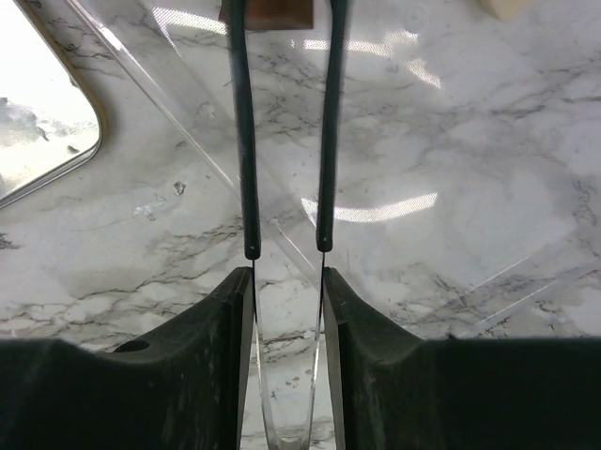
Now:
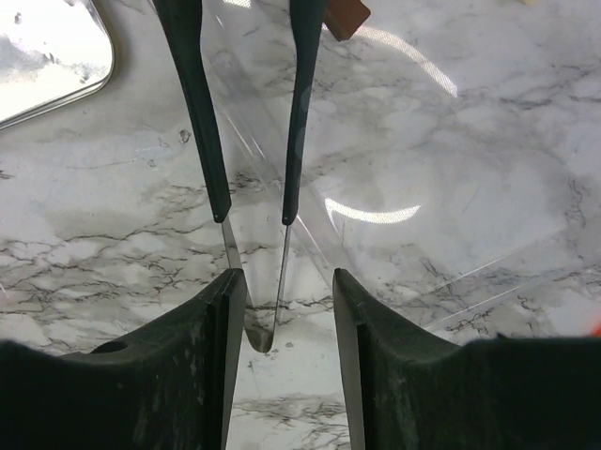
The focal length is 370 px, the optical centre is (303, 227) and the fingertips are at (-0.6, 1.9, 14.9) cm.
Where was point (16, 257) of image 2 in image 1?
[35, 319]
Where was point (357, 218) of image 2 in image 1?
[360, 245]
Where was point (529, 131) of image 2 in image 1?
[525, 139]
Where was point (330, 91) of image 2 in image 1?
[316, 127]
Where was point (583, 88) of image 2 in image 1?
[576, 89]
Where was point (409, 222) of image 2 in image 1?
[413, 242]
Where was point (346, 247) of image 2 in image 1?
[352, 274]
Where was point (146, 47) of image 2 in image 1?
[131, 110]
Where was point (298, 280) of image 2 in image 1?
[309, 310]
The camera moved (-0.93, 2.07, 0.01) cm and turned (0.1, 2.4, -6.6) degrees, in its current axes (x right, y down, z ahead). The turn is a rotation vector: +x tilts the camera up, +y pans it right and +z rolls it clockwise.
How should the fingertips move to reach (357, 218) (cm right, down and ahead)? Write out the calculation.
In image 1: (360, 245)
Lens distortion: small
Corrected for the turn = (360, 245) rotated by (-0.1, -2.4, 6.6) degrees = (342, 251)
Disparity in y = 251 - 218 = 33 px
Pixels from centre = 251 - 227 = 24 px
Depth = (focal length * move down - pixels from centre * move ahead) / disparity = (370 * 2.07 - 24 * 0.01) / 33 = (765.9 - 0.24) / 33 = 765.66 / 33 = 23.2 cm
Right of the camera = (x - centre x) * depth / focal length = (357 - 303) * 23.2 / 370 = 3.4 cm
Down from the camera = (y - centre y) * depth / focal length = (218 - 227) * 23.2 / 370 = -0.6 cm
From the fingertips = (right, down, depth) - fingertips = (3.4, -0.6, 23.2) - (-0.6, 1.9, 14.9) = (4.0, -2.5, 8.3) cm
Between the fingers? no
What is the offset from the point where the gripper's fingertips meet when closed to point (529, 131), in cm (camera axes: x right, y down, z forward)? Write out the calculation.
In image 1: (525, 139)
Lens distortion: small
Corrected for the turn = (525, 139) rotated by (-0.1, -2.4, 6.6) degrees = (513, 166)
Disparity in y = 166 - 131 = 35 px
Pixels from centre = 166 - 227 = -61 px
Depth = (focal length * move down - pixels from centre * move ahead) / disparity = (370 * 2.07 - (-61) * 0.01) / 35 = (765.9 - (-0.61)) / 35 = 766.51 / 35 = 21.9 cm
Right of the camera: about 13.6 cm
Down from the camera: about -5.8 cm
From the fingertips = (right, down, depth) - fingertips = (13.6, -5.8, 21.9) - (-0.6, 1.9, 14.9) = (14.2, -7.7, 7.0) cm
Between the fingers? no
